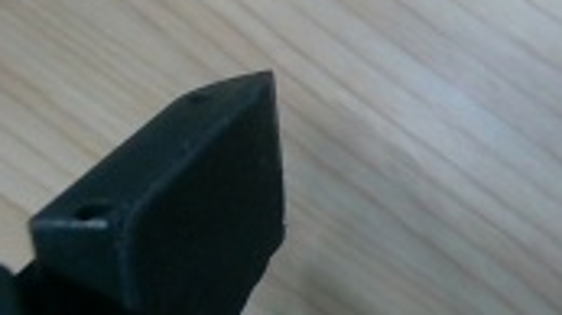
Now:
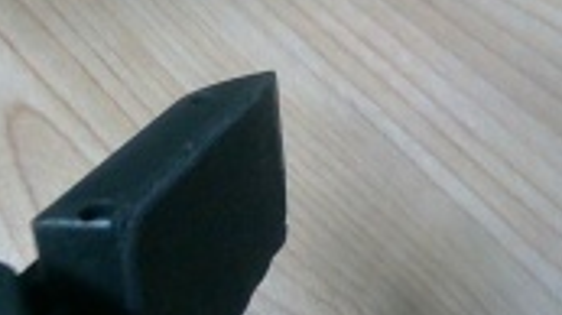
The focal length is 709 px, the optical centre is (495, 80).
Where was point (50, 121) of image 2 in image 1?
out of view
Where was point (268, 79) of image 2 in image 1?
on the gripper
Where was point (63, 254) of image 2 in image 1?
on the gripper
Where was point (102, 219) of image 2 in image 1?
on the gripper
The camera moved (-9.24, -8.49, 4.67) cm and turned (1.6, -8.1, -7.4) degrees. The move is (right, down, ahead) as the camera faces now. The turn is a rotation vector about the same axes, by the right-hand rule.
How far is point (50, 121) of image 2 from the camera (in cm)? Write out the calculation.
Same point in image 1: out of view, so can't triangulate
Depth by eye ~ 14.7 cm
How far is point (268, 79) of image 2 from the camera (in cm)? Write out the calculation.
Same point in image 1: it moves with the camera, so can't triangulate
Depth by eye ~ 9.0 cm
